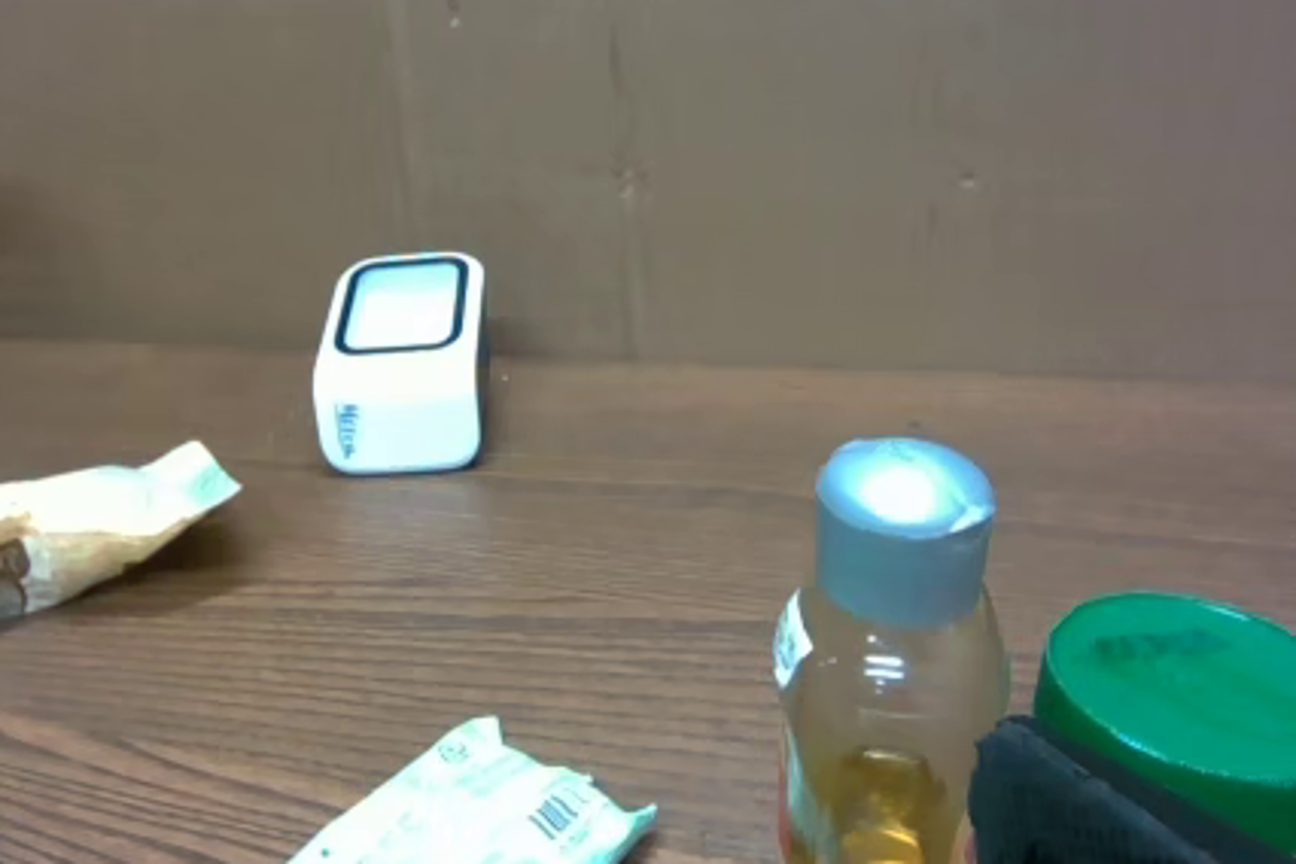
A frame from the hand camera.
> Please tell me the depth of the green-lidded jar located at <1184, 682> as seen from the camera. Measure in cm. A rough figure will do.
~23 cm
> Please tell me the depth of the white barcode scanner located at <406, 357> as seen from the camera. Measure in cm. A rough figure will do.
~53 cm
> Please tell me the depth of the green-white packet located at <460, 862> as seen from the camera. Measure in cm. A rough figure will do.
~28 cm
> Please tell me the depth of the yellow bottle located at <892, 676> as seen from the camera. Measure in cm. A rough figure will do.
~18 cm
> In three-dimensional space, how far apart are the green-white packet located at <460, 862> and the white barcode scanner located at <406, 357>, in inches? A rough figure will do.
~12 in
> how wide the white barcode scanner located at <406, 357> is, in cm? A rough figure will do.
~9 cm
